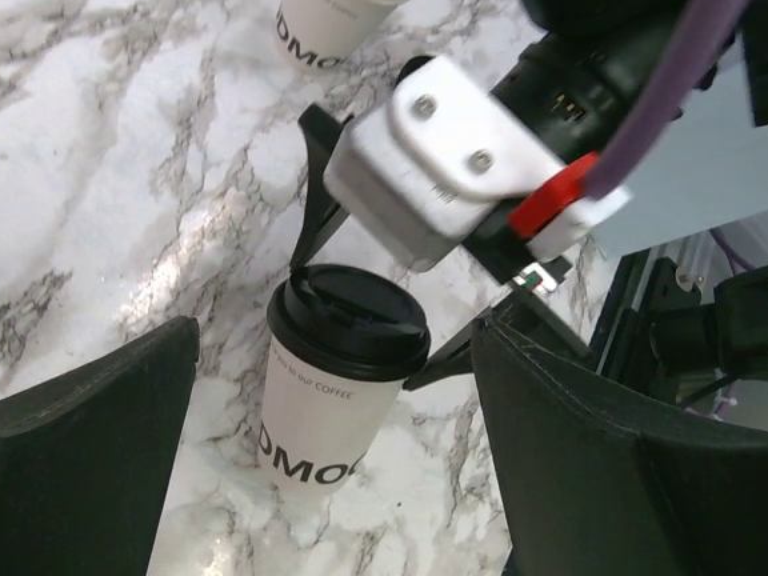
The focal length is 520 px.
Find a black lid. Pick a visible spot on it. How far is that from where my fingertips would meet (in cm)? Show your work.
Where the fingertips would meet: pixel (331, 328), depth ~ 14.9 cm
Black lid: pixel (343, 319), depth ~ 25.7 cm
Ahead = object depth - fingertip depth = 25.7 - 14.9 = 10.8 cm
Right of the fingertips ~ 0.1 cm
Down from the fingertips ~ 0.9 cm
Straight-line distance = sqrt(ahead**2 + right**2 + down**2) = sqrt(10.8**2 + 0.1**2 + 0.9**2) = 10.8 cm
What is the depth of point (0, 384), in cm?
28.7
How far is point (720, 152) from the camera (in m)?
0.408
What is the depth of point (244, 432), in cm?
34.0
